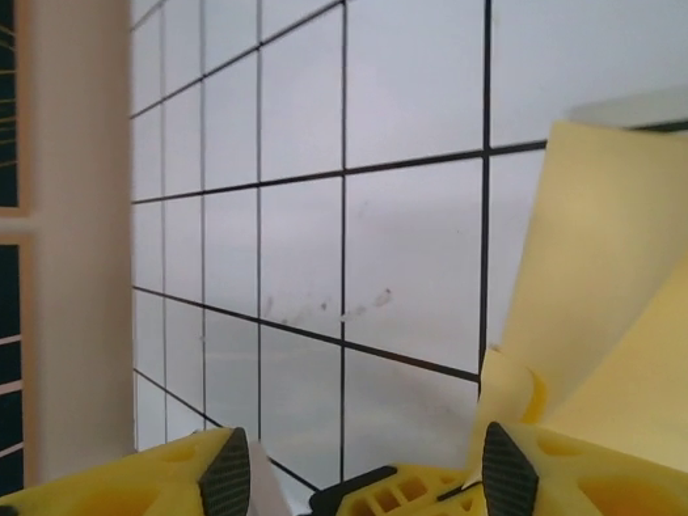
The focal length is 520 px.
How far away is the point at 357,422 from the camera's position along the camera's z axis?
29.8 centimetres

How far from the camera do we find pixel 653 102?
171 millimetres

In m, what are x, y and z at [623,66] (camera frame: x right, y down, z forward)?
(0.098, -0.067, 0.178)

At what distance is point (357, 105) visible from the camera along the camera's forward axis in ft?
0.96

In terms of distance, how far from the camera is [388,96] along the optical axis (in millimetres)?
272

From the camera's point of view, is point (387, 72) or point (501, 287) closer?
point (501, 287)

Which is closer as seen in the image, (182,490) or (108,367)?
(182,490)

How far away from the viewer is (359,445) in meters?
0.30

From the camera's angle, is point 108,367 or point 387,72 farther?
point 108,367

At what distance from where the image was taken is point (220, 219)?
1.420 ft

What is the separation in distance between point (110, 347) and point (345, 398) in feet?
1.46

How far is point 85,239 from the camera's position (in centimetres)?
62.6

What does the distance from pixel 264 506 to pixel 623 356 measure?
0.13 m

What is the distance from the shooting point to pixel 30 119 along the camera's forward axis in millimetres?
592

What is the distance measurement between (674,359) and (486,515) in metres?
0.09

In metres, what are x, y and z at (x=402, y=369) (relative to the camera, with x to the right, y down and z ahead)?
(0.031, 0.058, 0.268)

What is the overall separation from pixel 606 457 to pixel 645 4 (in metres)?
0.17

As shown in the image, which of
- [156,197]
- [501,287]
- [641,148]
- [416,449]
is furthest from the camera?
[156,197]

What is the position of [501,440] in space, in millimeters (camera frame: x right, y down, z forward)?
(25, 29, 82)

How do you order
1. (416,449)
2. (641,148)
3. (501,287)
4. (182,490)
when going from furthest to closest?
(416,449) > (501,287) > (641,148) > (182,490)

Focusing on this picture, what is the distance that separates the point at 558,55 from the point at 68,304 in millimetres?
602

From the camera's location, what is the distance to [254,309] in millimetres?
390

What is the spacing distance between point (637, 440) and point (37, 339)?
62.4cm
